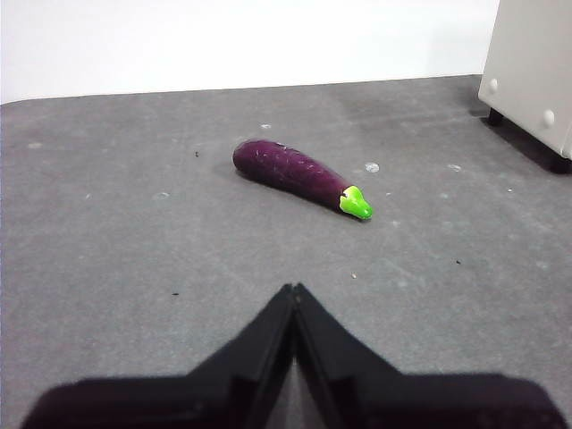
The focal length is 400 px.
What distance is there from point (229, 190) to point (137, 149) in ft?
0.538

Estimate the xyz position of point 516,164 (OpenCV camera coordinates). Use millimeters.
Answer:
(246, -55, 450)

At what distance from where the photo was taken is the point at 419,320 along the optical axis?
0.880 ft

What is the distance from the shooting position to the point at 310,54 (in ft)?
2.282

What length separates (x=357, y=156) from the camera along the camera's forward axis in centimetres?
47.8

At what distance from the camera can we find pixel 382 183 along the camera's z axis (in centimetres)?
42.3

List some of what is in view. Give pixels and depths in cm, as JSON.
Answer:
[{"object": "table", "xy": [107, 250], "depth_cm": 33.6}]

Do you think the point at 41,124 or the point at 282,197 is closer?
the point at 282,197

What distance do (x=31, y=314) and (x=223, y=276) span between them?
0.132 metres

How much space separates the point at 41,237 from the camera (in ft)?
1.159

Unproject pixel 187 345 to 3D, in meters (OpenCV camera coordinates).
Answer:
(-0.066, 0.082, 0.255)

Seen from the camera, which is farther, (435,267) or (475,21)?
(475,21)

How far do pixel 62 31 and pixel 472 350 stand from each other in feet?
2.297

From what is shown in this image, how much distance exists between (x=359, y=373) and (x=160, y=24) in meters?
0.687

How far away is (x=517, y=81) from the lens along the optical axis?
18.52 inches

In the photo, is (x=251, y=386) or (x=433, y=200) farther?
(x=433, y=200)

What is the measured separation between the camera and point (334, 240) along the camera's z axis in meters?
0.343

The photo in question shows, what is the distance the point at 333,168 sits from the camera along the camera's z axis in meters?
0.453
